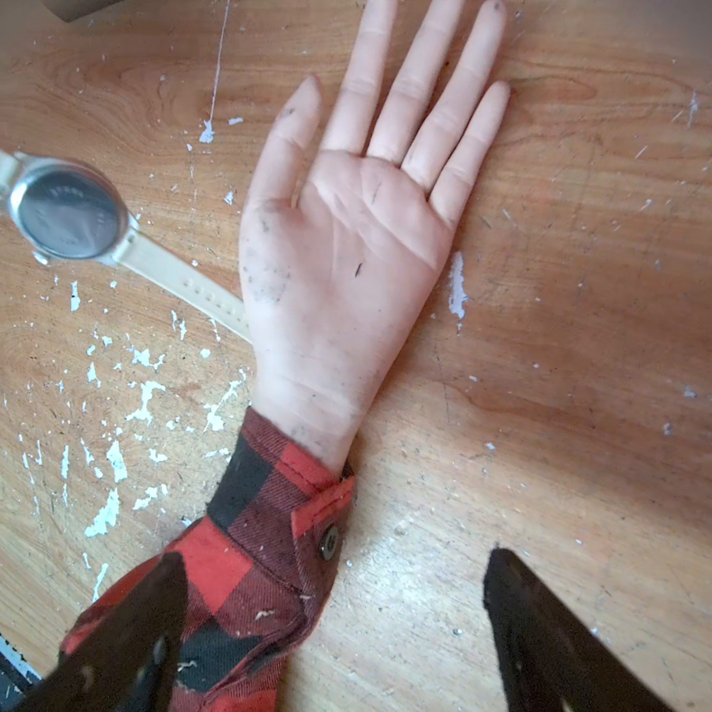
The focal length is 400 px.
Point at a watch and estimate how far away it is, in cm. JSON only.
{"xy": [62, 201], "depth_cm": 12.7}
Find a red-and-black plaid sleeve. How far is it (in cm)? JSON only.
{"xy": [260, 552], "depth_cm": 15.1}
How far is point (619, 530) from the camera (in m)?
0.151
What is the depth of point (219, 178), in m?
0.236
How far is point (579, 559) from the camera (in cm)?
15.5
